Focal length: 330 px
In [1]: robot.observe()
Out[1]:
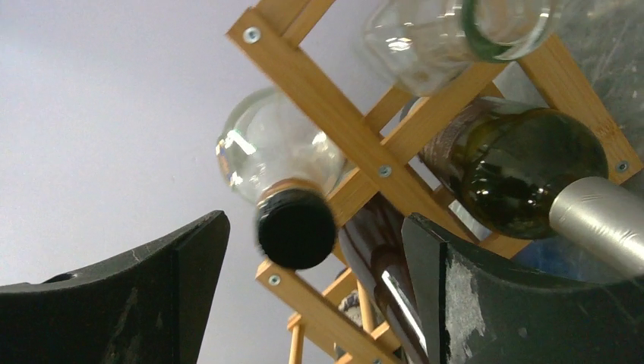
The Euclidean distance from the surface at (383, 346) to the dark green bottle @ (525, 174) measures 0.166 metres.
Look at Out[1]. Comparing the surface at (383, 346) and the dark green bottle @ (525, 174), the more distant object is the surface at (383, 346).
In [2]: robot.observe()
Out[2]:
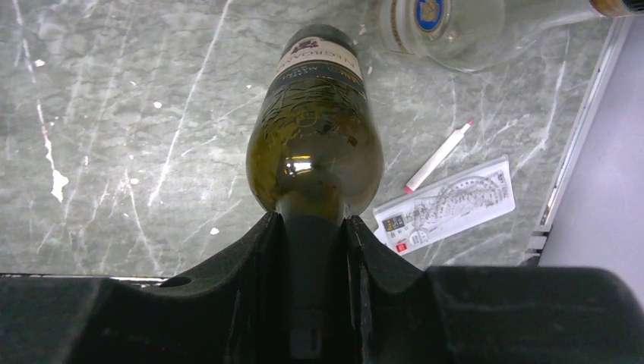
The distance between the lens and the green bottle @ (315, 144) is 0.143 metres.
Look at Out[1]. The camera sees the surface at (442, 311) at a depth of 0.100 metres.
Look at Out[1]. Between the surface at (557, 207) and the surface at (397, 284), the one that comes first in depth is the surface at (557, 207).
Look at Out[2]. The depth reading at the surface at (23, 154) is 0.350 metres.
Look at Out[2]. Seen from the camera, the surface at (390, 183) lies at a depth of 0.401 metres.
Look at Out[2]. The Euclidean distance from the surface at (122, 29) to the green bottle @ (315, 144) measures 0.289 metres.
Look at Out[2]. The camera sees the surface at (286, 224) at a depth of 0.126 metres.
